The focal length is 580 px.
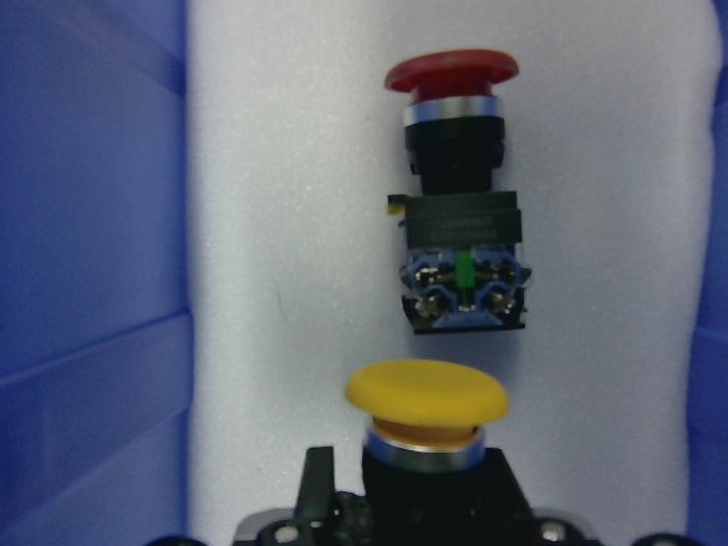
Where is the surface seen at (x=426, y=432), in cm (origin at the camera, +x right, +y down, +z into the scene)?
(1.4, 3.5, 12.6)

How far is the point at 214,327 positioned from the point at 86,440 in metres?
0.081

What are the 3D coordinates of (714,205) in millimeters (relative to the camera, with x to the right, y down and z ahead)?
(119, -23, 193)

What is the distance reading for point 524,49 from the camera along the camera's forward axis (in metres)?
0.208

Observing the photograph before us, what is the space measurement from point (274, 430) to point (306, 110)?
12.0 cm

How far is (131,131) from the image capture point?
0.169m

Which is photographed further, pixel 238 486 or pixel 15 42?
pixel 238 486

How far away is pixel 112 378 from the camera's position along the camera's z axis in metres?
0.161

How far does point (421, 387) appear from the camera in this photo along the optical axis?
0.130 m

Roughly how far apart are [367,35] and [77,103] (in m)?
0.108

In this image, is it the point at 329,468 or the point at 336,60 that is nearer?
the point at 329,468

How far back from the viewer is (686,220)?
0.682ft

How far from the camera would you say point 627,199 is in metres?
0.209

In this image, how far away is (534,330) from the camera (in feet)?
0.705

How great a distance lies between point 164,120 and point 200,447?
0.381ft

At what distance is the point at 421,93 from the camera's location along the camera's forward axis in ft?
0.631

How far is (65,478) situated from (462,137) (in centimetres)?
15.0

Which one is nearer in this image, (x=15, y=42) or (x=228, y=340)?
(x=15, y=42)

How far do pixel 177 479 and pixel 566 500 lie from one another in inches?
5.73

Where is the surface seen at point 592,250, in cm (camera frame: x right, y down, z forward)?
(8.4, -0.8, 21.1)

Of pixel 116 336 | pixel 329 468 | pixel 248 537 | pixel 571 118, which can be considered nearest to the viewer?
pixel 248 537

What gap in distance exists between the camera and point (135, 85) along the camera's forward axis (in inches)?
6.72

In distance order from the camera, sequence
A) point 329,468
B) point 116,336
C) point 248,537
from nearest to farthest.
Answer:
1. point 248,537
2. point 329,468
3. point 116,336
